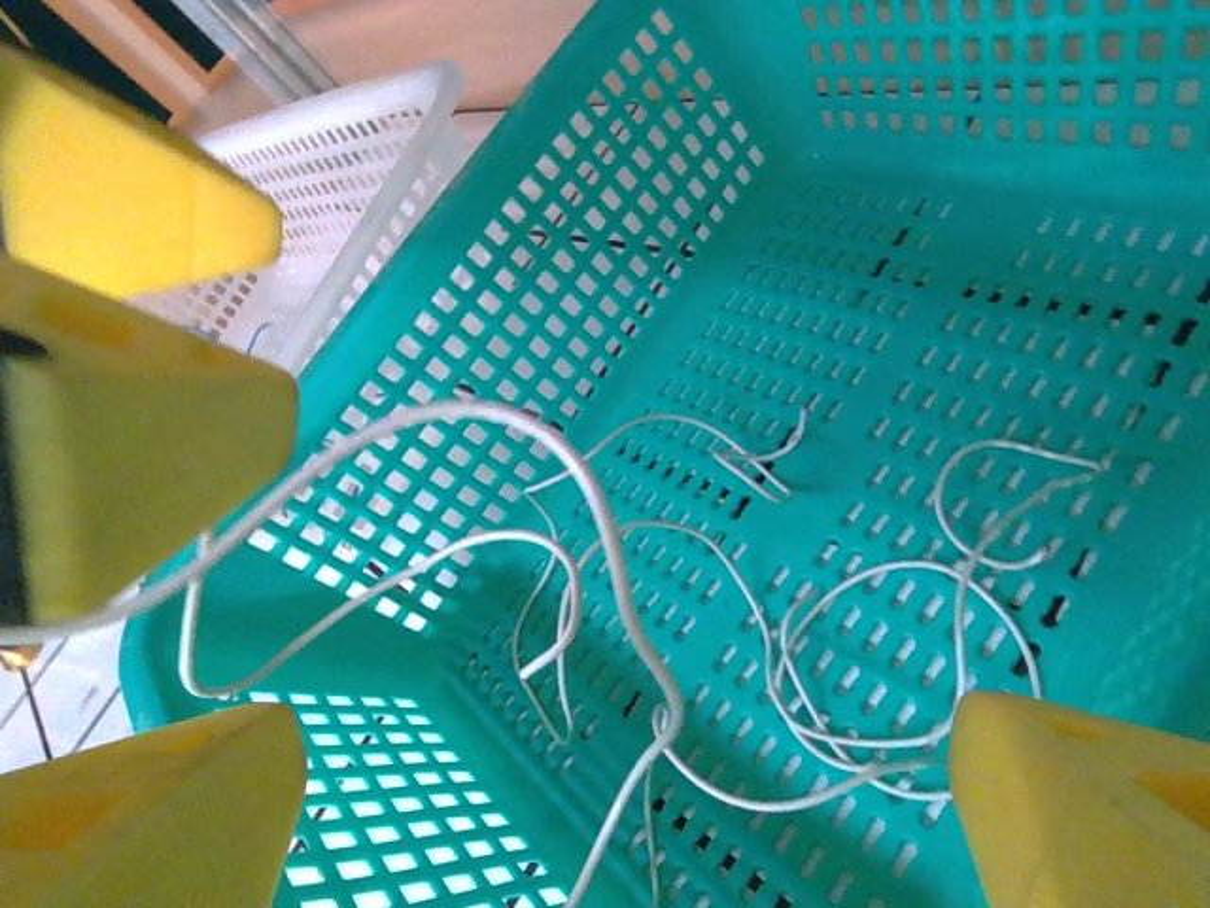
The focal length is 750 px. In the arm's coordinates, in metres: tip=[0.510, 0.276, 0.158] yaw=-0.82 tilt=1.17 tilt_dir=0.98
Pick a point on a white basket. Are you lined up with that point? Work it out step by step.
White basket: pixel (354, 161)
Spot straight below the gripper: (877, 878)
Gap right in the image ≈ -0.192 m
Gap up in the image ≈ 0.367 m
Image right, in the arm's axes = (cos(yaw), sin(yaw)) = (cos(-0.82), sin(-0.82)) = (0.682, -0.731)
Image up, in the arm's axes = (-sin(yaw), cos(yaw)) = (0.731, 0.682)
Move = gap right × image right + gap up × image up = -0.192 × (0.682, -0.731) + 0.367 × (0.731, 0.682) = (0.137, 0.391) m
New position = tip + move = (0.510, 0.276) + (0.137, 0.391) = (0.647, 0.667) m
Distance to move = √(0.137² + 0.391²) = 0.414 m
Lined up (within 0.02 m)? 0.414 ≥ 0.02, so no
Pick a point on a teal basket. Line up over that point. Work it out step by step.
Teal basket: pixel (914, 222)
Spot straight below the gripper: (877, 878)
Gap right in the image ≈ 0.065 m
Gap up in the image ≈ 0.212 m
Image right, in the arm's axes = (cos(yaw), sin(yaw)) = (cos(-0.82), sin(-0.82)) = (0.682, -0.731)
Image up, in the arm's axes = (-sin(yaw), cos(yaw)) = (0.731, 0.682)
Move = gap right × image right + gap up × image up = 0.065 × (0.682, -0.731) + 0.212 × (0.731, 0.682) = (0.199, 0.097) m
New position = tip + move = (0.510, 0.276) + (0.199, 0.097) = (0.709, 0.373) m
Distance to move = √(0.199² + 0.097²) = 0.221 m
Lined up to begin with (within 0.02 m)? 0.221 ≥ 0.02, so no
